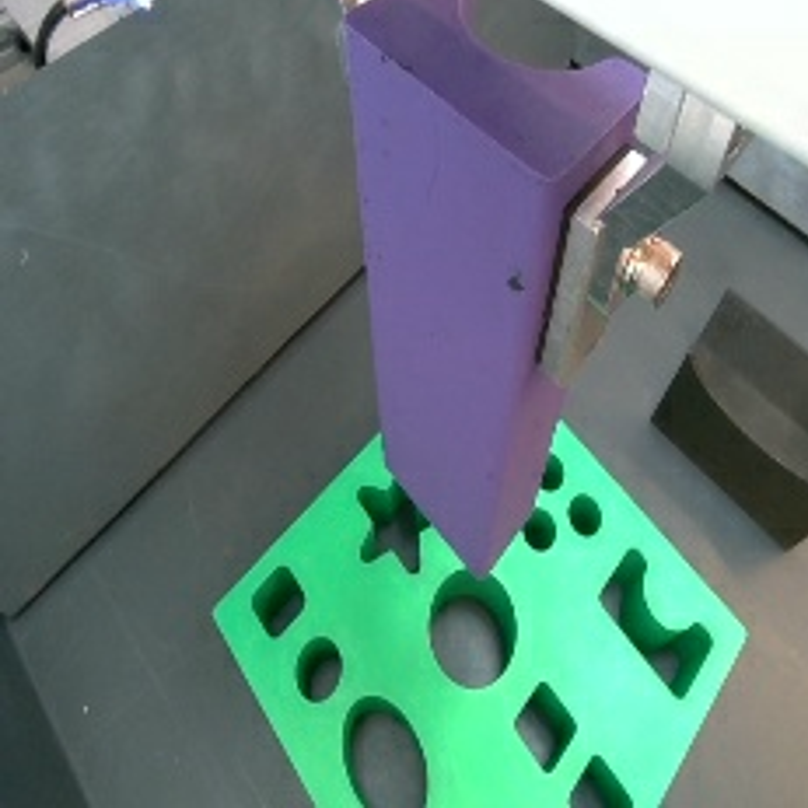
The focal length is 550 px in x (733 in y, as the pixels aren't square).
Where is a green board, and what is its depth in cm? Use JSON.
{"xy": [334, 599], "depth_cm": 32.5}
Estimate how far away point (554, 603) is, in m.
0.328
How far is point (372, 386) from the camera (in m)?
0.442
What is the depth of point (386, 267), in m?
0.163
